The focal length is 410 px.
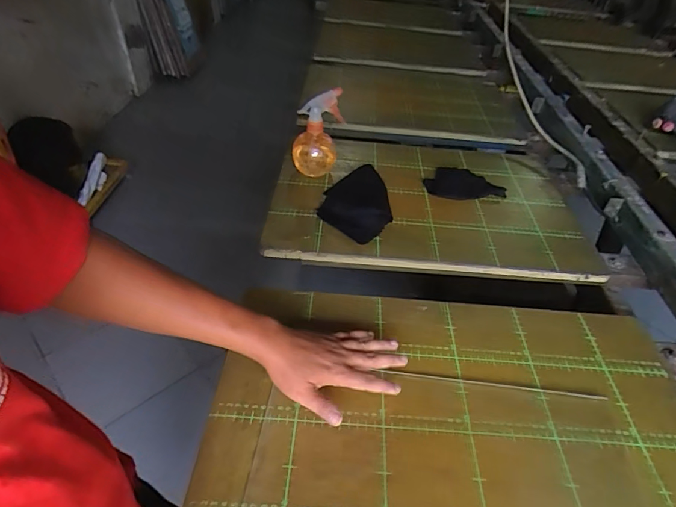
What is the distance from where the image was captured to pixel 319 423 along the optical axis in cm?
47.5

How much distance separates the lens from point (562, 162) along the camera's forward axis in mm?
1032

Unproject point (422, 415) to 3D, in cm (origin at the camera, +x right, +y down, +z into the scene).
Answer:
(10.1, 19.2, 48.9)

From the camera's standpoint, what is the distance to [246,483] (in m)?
0.427

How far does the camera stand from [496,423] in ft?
1.594

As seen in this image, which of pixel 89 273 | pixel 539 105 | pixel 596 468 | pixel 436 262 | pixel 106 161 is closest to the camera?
pixel 89 273

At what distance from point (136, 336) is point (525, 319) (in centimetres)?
119.1

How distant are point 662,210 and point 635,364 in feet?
1.461

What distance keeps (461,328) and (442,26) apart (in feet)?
5.308

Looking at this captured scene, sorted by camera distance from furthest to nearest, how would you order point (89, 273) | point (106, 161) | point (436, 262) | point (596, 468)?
1. point (106, 161)
2. point (436, 262)
3. point (596, 468)
4. point (89, 273)

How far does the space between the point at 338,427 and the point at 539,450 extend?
0.230m

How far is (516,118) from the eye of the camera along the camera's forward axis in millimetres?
1093

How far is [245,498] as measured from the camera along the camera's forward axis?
417 mm

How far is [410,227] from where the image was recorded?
29.42 inches

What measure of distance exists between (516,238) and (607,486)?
0.416 metres

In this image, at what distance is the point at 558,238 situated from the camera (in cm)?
74.6

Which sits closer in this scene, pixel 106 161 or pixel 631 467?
pixel 631 467

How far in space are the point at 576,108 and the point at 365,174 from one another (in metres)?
0.771

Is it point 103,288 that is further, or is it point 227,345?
point 227,345

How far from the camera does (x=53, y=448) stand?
0.916 feet

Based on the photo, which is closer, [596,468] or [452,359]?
[596,468]

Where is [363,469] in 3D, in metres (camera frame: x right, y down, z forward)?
(0.028, 0.232, 0.442)

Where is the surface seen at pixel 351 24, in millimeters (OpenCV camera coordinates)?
(58, -956, 1721)
